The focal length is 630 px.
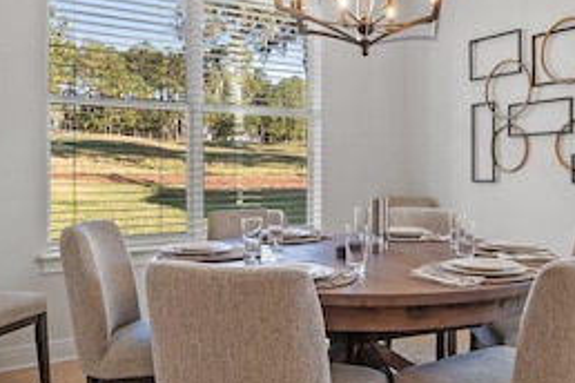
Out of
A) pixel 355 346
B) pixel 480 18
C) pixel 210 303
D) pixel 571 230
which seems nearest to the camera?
pixel 210 303

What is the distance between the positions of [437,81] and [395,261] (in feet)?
8.57

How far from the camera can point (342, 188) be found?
460cm

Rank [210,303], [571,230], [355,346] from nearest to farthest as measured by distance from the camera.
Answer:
[210,303], [355,346], [571,230]

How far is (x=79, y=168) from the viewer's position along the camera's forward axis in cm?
382

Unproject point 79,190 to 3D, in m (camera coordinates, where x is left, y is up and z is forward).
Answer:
(1.17, 0.01, 3.83)

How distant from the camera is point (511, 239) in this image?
12.7 feet

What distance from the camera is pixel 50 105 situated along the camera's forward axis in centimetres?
372

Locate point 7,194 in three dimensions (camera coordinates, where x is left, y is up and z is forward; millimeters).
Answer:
(1469, -13, 3609)

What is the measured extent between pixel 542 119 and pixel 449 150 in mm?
875

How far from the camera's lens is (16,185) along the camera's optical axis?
143 inches

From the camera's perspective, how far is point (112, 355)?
2255mm

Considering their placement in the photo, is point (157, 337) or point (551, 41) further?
point (551, 41)

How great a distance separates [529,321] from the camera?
1513mm

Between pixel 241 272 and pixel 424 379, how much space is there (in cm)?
76

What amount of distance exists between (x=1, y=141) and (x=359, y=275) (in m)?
2.41

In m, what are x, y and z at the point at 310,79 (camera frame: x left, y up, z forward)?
(-0.19, 0.81, 4.50)

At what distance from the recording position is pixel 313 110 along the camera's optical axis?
14.8 ft

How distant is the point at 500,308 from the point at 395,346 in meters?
1.97

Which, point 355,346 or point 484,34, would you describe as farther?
point 484,34

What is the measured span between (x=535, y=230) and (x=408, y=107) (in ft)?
5.01

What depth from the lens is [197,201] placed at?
4.15 m

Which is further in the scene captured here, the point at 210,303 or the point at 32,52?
the point at 32,52
